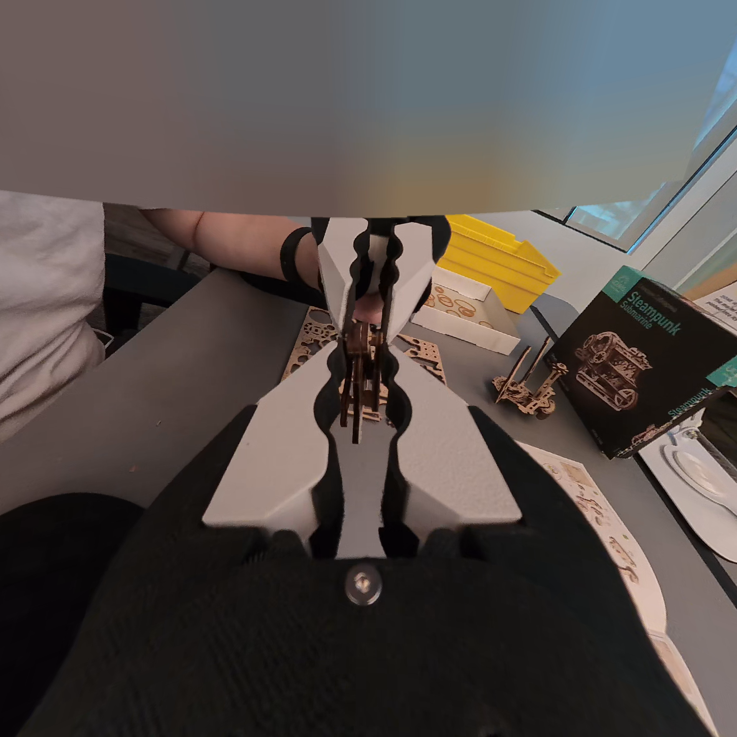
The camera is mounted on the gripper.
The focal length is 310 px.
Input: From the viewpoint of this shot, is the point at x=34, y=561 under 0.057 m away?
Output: No
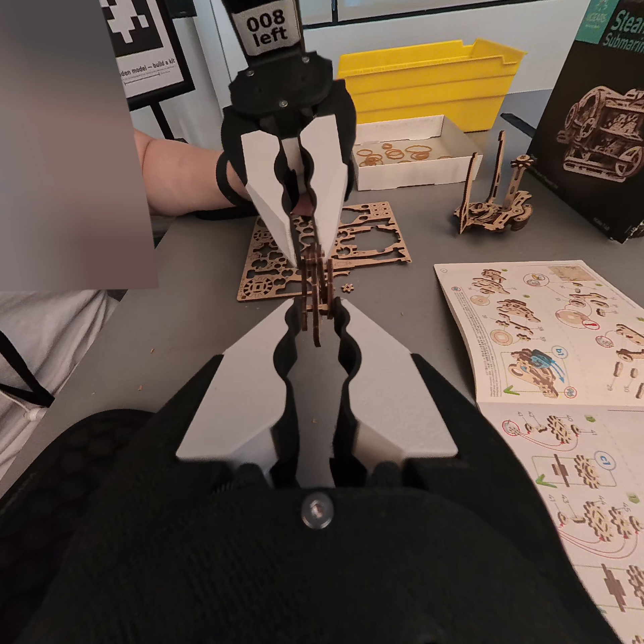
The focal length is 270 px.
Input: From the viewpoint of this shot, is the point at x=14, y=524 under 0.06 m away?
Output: No
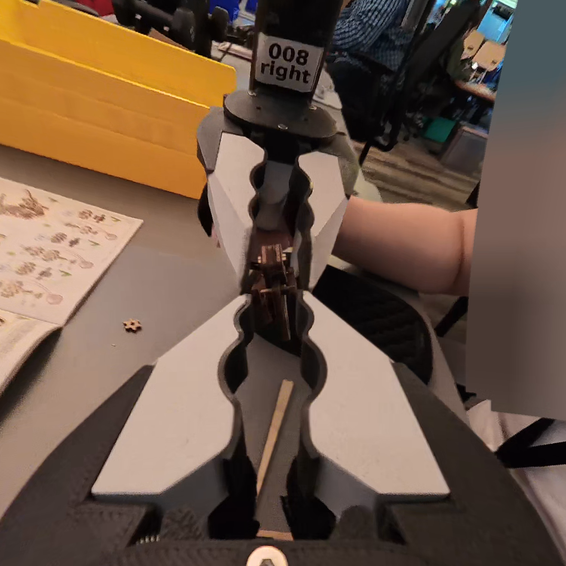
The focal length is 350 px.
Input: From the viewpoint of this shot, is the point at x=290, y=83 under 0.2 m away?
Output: No
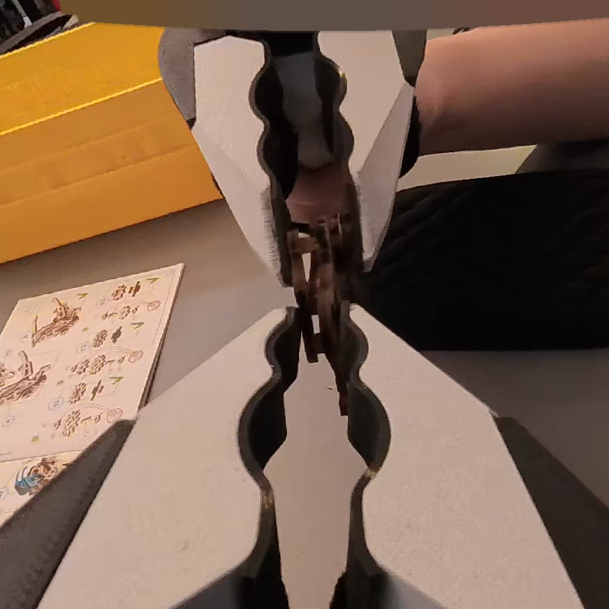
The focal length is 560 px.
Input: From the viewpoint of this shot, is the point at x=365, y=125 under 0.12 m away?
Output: No
